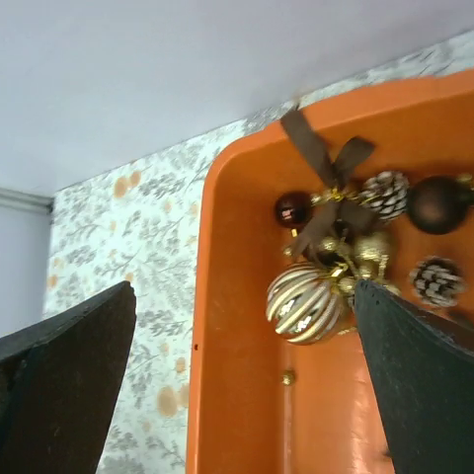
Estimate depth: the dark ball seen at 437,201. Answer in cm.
The distance from the camera to the dark ball seen at 437,201 is 29 centimetres.
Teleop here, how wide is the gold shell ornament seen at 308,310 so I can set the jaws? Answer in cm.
The gold shell ornament seen at 308,310 is roughly 6 centimetres across.
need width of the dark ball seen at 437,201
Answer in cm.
Width-wise, the dark ball seen at 437,201 comes in at 4 centimetres.
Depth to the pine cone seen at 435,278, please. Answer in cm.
The pine cone seen at 435,278 is at a depth of 29 centimetres.
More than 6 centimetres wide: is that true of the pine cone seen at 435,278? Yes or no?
No
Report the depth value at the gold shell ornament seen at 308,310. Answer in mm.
The gold shell ornament seen at 308,310 sits 320 millimetres from the camera.
